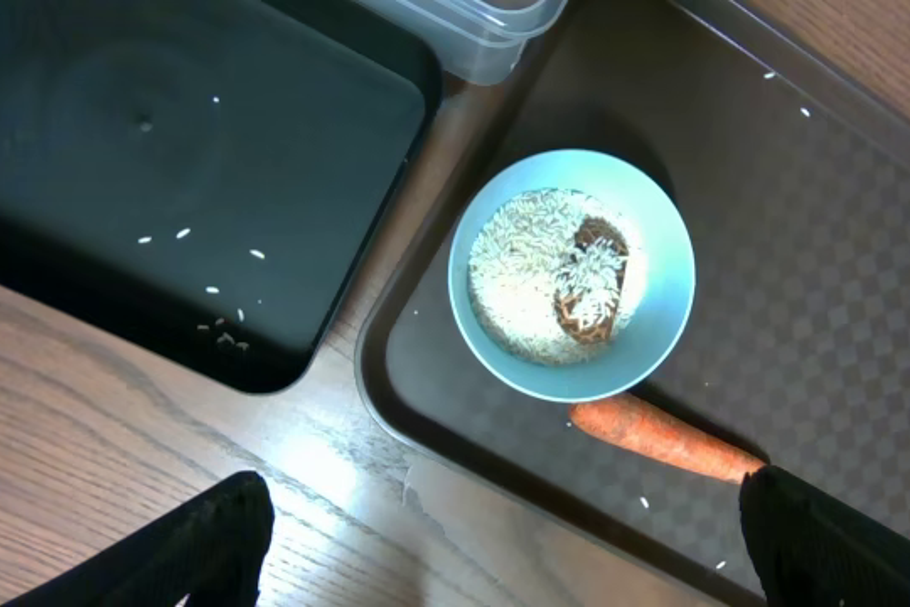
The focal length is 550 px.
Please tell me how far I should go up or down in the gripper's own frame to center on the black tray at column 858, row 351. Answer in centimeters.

10.0 cm down.

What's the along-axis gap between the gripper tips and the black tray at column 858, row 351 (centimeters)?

21.6 cm.

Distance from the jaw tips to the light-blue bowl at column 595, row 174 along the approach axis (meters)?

0.211 m.

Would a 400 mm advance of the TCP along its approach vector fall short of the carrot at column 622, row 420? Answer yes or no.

No.

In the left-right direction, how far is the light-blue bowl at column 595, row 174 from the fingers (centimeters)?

4.5 cm right.

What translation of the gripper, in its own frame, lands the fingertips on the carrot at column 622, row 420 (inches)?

2.4 in right, 4.3 in down, 6.3 in forward.

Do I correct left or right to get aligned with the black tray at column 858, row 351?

Right.

